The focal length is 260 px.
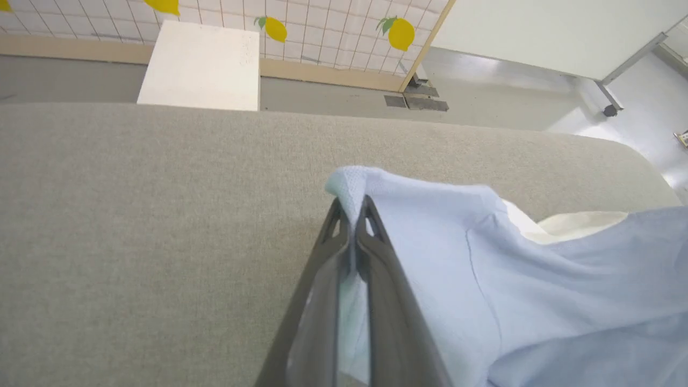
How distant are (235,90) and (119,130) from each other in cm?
37.4

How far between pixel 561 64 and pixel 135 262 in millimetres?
1676

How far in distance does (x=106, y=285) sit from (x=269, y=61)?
73.7 cm

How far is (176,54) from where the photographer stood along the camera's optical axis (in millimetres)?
578

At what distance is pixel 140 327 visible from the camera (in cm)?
16.1

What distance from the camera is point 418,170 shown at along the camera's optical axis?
0.29 meters

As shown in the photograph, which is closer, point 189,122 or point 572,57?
point 189,122

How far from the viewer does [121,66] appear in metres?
0.69

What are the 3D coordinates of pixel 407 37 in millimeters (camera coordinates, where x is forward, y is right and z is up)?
(758, 184, 429)

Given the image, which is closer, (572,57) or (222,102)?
(222,102)

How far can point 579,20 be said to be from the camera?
993 mm

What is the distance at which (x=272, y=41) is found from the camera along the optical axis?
27.97 inches

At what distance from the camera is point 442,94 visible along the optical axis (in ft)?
3.37

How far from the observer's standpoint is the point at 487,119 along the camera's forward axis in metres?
1.03

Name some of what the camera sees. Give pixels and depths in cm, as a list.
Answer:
- table (134, 215): 19.4 cm

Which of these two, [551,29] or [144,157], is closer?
[144,157]

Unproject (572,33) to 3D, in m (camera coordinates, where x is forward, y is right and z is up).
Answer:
(1.044, 0.950, 0.631)

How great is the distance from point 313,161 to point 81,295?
0.20 meters
